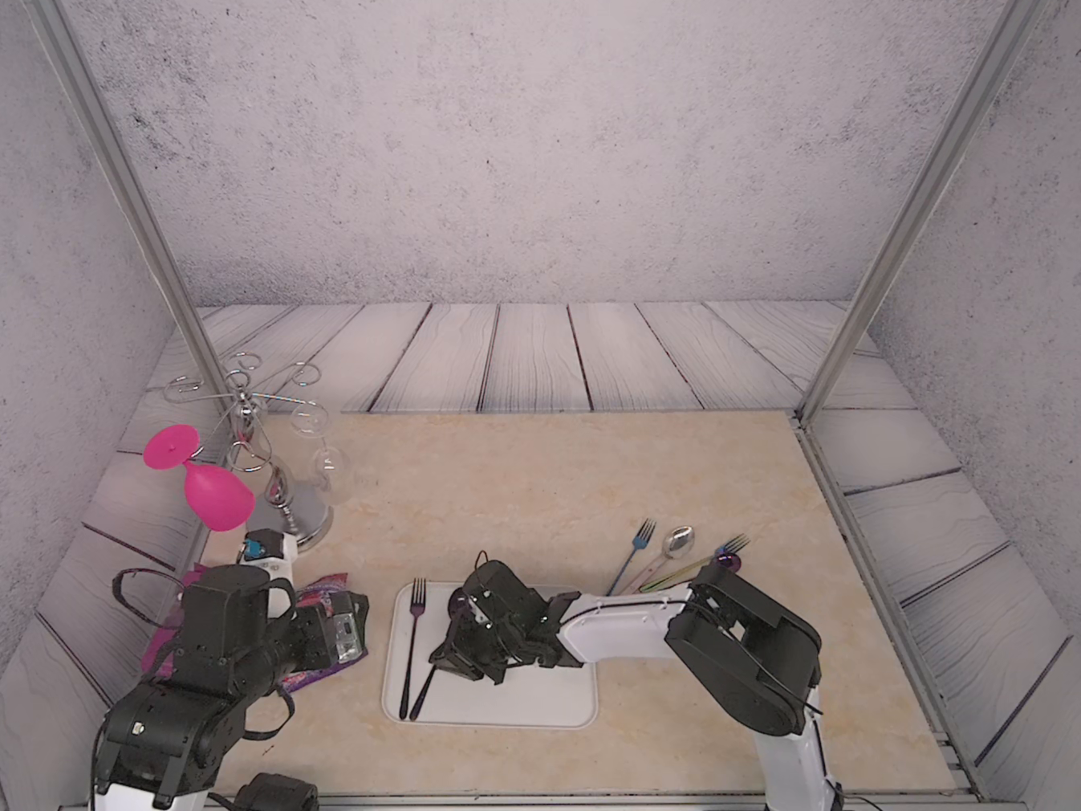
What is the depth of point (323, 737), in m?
0.843
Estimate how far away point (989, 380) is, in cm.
81.9
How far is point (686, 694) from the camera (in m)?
0.872
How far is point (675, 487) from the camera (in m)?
1.117
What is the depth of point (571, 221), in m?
0.968
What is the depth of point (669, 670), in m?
0.894
